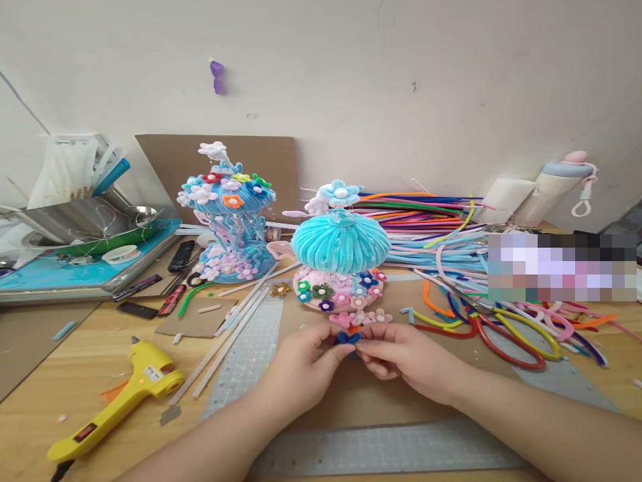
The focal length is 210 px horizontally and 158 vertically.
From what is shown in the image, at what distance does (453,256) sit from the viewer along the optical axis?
0.41 m

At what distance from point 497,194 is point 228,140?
0.72 metres

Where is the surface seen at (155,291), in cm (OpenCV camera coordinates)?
(-30.6, 12.3, 41.1)

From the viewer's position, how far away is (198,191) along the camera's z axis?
0.30 m

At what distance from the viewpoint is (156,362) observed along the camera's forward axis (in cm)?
28.7

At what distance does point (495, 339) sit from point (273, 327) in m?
0.32

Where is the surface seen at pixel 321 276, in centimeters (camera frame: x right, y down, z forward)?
(0.2, 8.3, 37.3)

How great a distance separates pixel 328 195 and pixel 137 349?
37.7 centimetres

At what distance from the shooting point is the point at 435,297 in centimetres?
35.3

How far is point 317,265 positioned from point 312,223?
0.206 feet

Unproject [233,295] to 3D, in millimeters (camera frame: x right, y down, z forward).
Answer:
(-159, 134, 401)

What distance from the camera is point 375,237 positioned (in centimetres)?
21.5

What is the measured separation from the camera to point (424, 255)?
1.395ft

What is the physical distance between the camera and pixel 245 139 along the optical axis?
559 mm

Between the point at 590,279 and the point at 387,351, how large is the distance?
0.40 meters

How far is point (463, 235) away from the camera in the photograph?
0.44 m

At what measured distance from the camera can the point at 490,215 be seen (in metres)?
0.50
